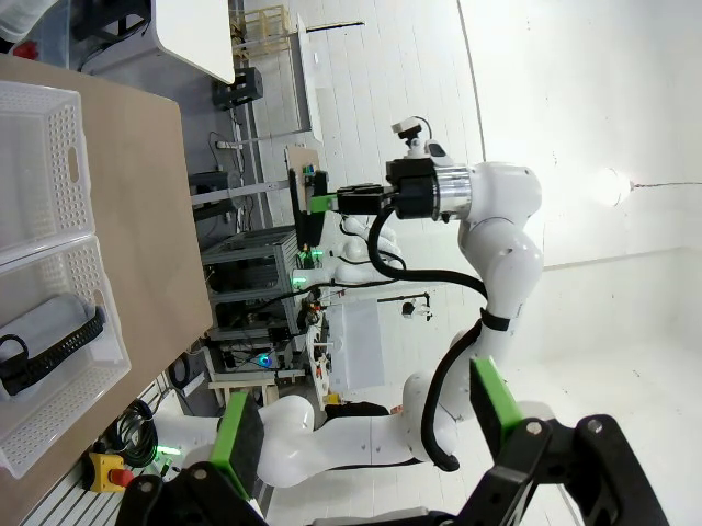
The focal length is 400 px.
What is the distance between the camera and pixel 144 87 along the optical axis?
2035 millimetres

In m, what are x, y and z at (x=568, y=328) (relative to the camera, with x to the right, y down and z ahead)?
(2.310, 0.634, 3.820)

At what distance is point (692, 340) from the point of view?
3129mm

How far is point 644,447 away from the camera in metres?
2.238

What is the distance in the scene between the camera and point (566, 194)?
3.518m

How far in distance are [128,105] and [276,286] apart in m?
1.831

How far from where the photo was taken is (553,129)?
338.2 cm

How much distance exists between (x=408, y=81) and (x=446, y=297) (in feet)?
7.097

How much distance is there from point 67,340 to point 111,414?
0.240m

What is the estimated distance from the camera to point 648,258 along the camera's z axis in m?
3.475

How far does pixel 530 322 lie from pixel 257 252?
2.918 metres

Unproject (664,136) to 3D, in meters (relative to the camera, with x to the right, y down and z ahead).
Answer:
(3.302, -1.411, 3.136)

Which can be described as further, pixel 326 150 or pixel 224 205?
pixel 326 150

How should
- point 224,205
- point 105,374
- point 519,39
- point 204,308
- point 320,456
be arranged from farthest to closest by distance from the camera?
point 519,39
point 224,205
point 204,308
point 320,456
point 105,374

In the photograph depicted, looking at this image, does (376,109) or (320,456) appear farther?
(376,109)

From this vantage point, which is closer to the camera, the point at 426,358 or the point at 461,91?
the point at 461,91

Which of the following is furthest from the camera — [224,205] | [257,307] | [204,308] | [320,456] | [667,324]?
[667,324]

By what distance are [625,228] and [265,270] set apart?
140.18 inches

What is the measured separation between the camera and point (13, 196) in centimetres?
38.6

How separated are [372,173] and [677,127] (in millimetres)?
3439

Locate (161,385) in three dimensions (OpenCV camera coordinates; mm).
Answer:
(-491, 298, 913)

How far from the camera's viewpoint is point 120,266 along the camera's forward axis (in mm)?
644

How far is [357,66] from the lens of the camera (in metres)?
3.510
